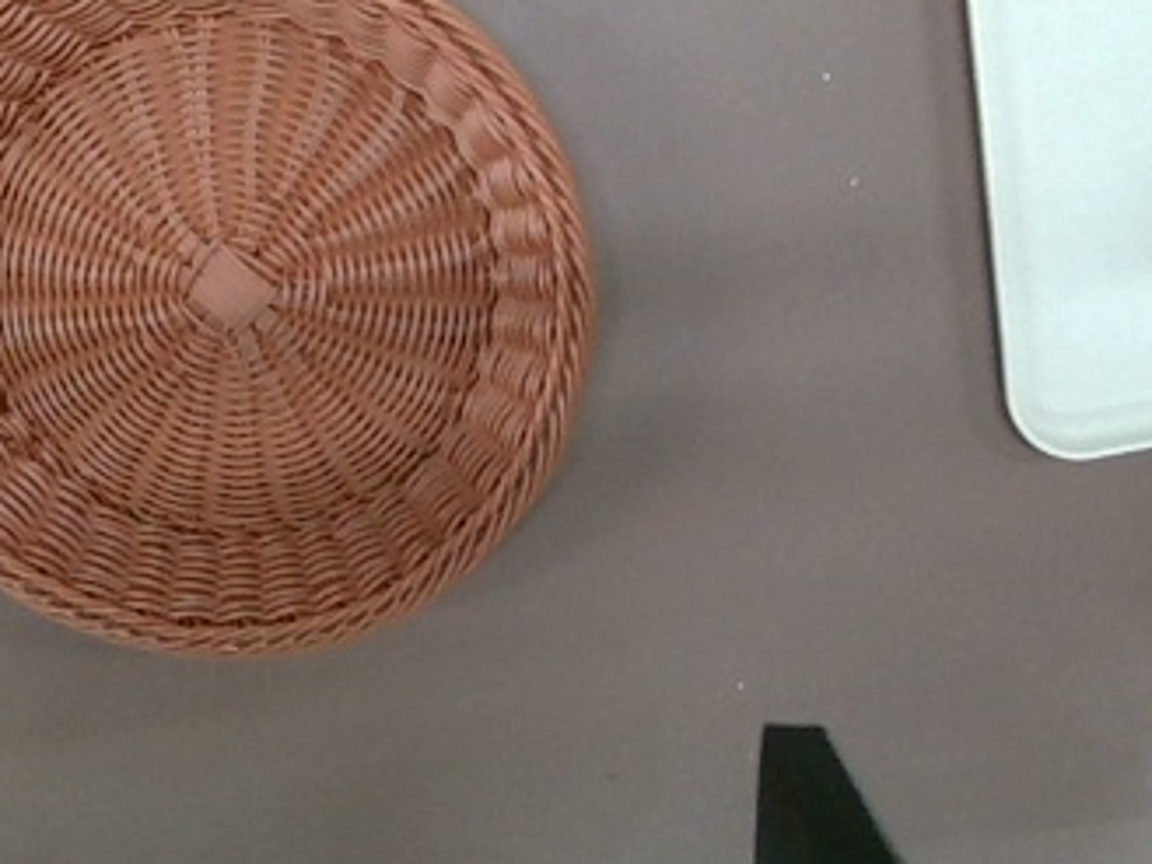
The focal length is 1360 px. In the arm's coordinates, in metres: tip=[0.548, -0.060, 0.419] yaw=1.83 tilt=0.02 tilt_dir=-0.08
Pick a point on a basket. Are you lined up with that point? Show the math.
Basket: at (211, 281)
Spot straight below the gripper: (443, 256)
Offset right in the image ~ -0.096 m
Offset up in the image ~ -0.009 m
Image right, in the arm's axes = (cos(yaw), sin(yaw)) = (cos(1.83), sin(1.83)) = (-0.256, 0.967)
Image up, in the arm's axes = (-sin(yaw), cos(yaw)) = (-0.967, -0.256)
Move = offset right * image right + offset up * image up = -0.096 * (-0.256, 0.967) + (-0.009) * (-0.967, -0.256) = (0.033, -0.091) m
Target = tip + move = (0.548, -0.060) + (0.033, -0.091) = (0.581, -0.151) m
Length of the move = sqrt(0.033**2 + (-0.091)**2) = 0.097 m
Lined up (within 0.02 m)? 0.097 >= 0.02, so no
